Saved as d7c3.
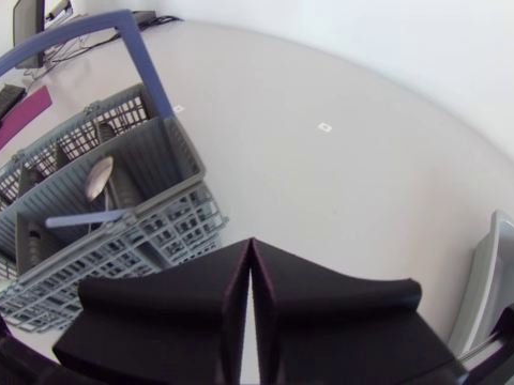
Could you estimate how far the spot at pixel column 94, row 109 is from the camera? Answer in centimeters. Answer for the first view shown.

20.3 cm

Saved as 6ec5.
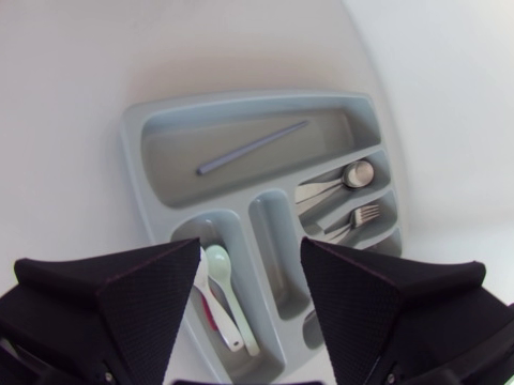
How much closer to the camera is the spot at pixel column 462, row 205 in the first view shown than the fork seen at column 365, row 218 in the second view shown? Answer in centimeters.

10.5 cm

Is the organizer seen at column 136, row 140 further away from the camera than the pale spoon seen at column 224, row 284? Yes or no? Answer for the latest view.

No

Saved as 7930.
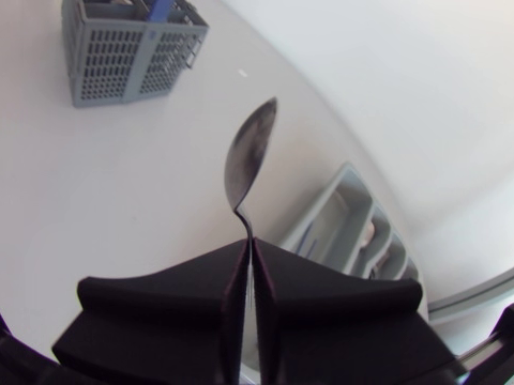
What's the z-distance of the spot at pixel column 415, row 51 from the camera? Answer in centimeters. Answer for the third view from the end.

36.2 cm

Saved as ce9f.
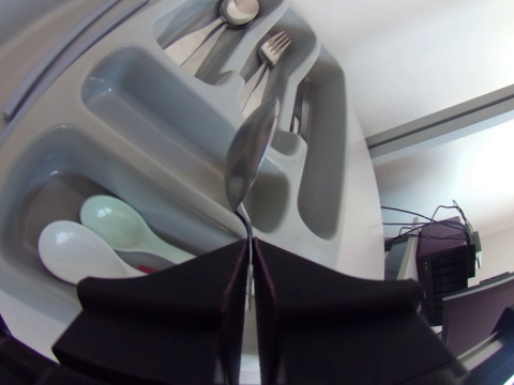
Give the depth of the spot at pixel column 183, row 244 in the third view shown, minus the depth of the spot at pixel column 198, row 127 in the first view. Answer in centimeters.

-10.9 cm

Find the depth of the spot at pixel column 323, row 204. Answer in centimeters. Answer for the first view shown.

26.4 cm

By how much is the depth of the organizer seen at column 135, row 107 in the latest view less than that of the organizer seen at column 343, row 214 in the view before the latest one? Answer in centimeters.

30.1 cm

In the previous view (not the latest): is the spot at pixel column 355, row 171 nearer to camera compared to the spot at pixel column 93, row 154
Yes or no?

No

